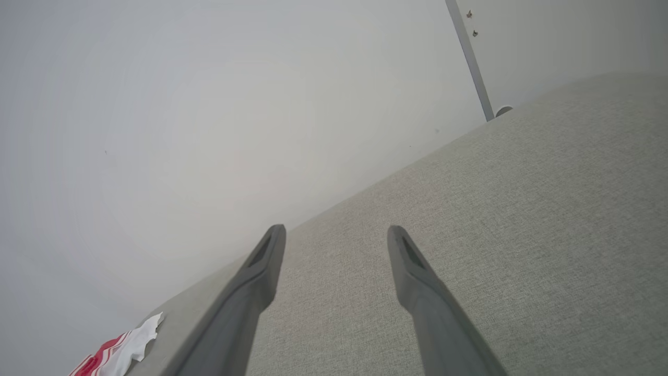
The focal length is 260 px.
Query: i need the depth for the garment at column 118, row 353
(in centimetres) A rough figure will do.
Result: 45 centimetres
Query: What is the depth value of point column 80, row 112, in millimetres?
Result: 534 millimetres
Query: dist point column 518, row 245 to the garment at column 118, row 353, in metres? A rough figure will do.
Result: 0.64 metres
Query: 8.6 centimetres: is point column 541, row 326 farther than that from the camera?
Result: yes
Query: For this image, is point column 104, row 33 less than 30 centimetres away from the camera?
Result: no
